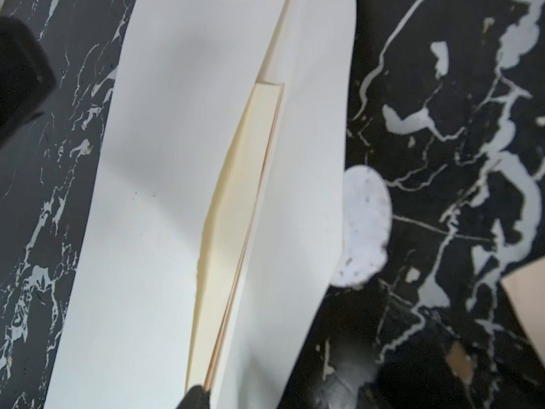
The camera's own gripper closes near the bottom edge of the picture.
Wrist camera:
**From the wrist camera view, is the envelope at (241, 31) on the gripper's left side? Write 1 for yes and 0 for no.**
1

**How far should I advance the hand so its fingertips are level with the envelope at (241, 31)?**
Approx. 9.5 cm

